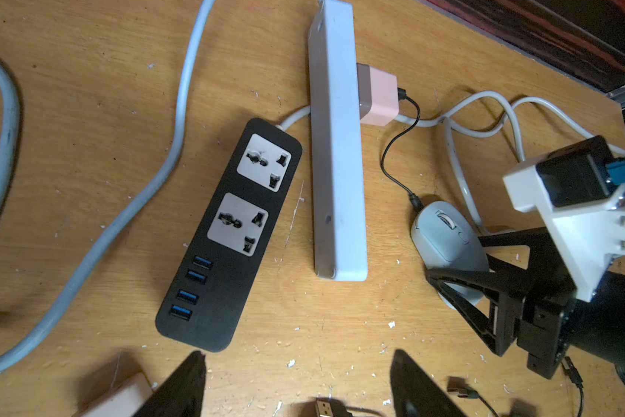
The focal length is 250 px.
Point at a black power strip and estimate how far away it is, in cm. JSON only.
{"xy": [232, 234], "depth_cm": 17.5}
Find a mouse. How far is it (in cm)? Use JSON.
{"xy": [440, 238], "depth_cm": 24.4}
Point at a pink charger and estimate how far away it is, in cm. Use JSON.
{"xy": [378, 96], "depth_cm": 22.0}
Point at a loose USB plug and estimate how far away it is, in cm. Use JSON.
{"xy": [324, 410], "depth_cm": 19.8}
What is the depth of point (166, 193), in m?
0.19
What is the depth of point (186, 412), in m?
0.08
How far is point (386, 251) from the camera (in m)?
0.25
